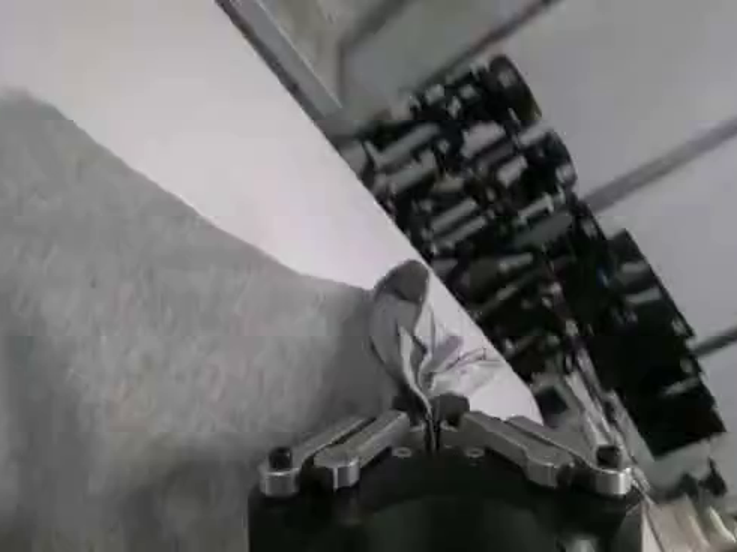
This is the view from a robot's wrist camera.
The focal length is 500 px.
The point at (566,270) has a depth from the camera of 143.7 centimeters.
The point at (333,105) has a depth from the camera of 92.4 centimeters.
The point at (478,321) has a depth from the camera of 145.8 centimeters.
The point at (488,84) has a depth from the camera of 111.8 centimeters.
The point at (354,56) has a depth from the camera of 122.8 centimeters.
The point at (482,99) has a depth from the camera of 110.1 centimeters.
